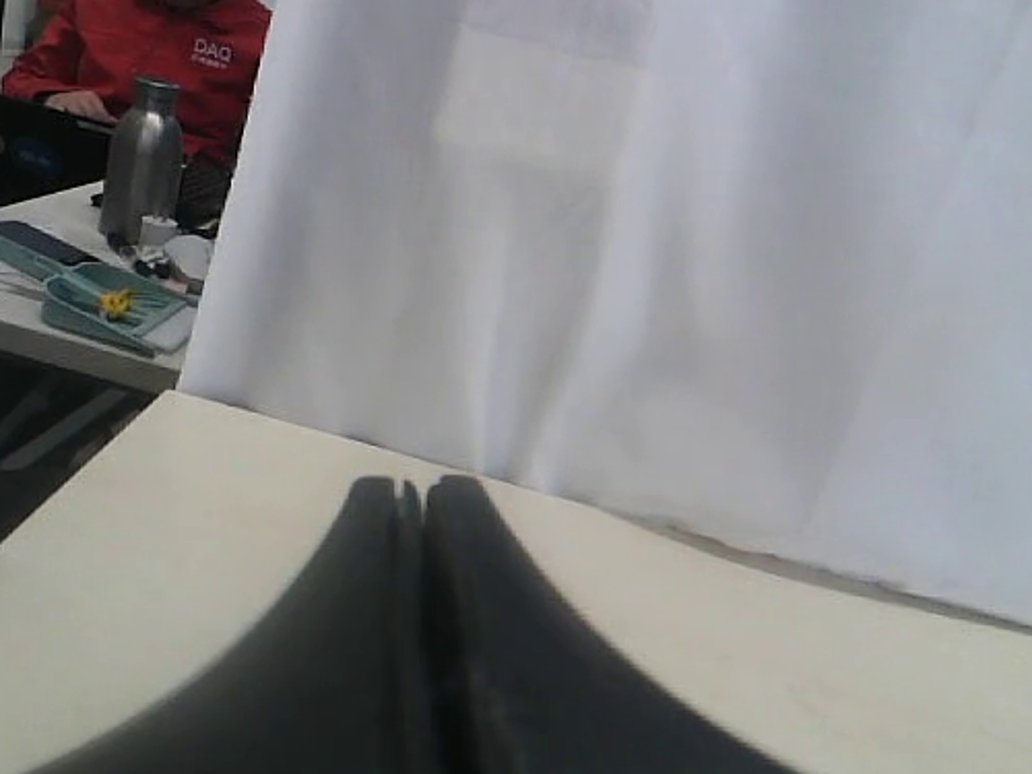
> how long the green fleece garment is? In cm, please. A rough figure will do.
no green fleece garment in view
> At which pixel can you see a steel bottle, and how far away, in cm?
column 147, row 155, 99cm
